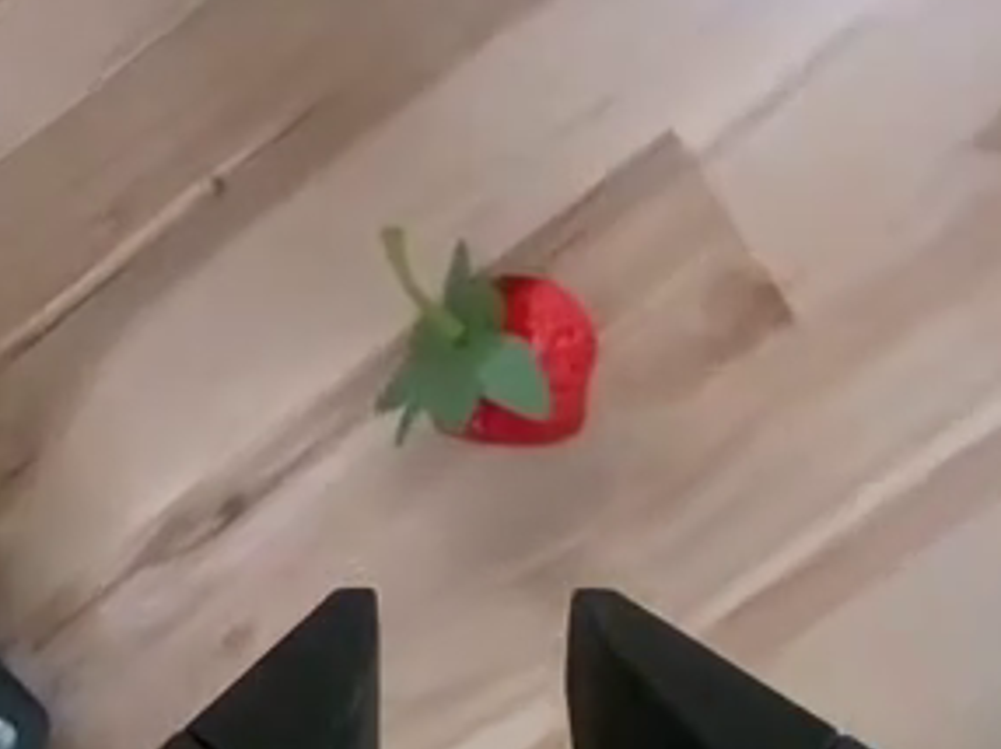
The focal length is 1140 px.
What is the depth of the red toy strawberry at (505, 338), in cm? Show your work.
Real size ≈ 3.3 cm
Opposite edges: (411, 336), (597, 341)
Size in pixels = sqrt((597 - 411)^2 + (341 - 336)^2) = 186 px
Distance from the camera = focal length * real size / size in pixels = 1140 * 3.3 / 186 = 20.2 cm
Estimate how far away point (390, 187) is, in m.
0.20
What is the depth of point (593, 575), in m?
0.23
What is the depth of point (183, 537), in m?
0.22
